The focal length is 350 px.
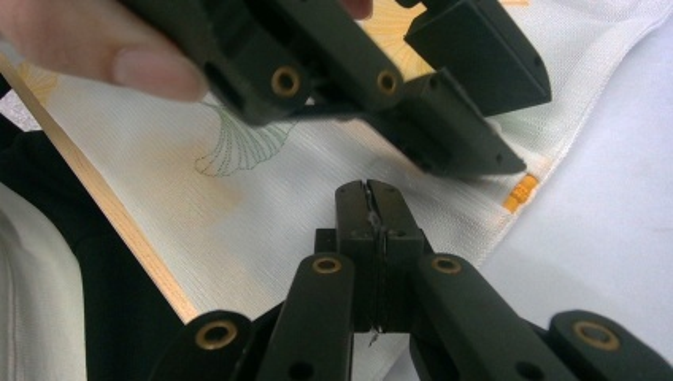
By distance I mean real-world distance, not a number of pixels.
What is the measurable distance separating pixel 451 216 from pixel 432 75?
0.164 ft

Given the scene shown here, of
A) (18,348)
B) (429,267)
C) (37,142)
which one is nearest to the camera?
(429,267)

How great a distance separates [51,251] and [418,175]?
0.27m

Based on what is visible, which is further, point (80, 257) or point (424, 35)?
point (80, 257)

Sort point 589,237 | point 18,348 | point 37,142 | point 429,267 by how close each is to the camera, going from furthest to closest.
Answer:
1. point 37,142
2. point 18,348
3. point 589,237
4. point 429,267

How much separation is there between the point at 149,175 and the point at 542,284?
141 mm

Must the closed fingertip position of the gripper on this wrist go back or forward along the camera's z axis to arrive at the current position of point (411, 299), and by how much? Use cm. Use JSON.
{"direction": "back", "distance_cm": 3.5}

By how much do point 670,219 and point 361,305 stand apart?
89 mm

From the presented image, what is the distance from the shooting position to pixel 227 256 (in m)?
0.12

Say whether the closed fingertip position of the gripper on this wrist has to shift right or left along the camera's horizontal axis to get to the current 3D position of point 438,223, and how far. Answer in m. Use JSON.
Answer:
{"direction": "right", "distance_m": 0.022}

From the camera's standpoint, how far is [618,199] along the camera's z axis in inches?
3.89

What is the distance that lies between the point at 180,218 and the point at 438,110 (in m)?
0.10

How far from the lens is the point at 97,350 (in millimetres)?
203

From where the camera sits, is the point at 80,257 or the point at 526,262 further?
the point at 80,257

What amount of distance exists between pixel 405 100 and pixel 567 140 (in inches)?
2.73

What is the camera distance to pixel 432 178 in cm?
11.0

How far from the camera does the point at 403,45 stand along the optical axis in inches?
5.24

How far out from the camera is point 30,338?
8.04 inches

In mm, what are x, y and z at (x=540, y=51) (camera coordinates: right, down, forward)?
(72, -49, 121)

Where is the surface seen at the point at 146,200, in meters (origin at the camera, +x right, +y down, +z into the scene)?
(-0.073, 0.004, 0.133)

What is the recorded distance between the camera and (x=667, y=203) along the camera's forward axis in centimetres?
9.6

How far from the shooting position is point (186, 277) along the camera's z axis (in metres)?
0.12

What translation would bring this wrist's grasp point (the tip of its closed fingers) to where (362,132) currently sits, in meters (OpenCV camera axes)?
(0.001, -0.027, 0.009)

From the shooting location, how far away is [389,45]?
0.441 ft

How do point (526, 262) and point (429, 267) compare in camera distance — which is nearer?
point (429, 267)

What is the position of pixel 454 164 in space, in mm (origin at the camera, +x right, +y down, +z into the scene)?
(28, -6, 82)

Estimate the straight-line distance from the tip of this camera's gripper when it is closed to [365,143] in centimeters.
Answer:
2.4
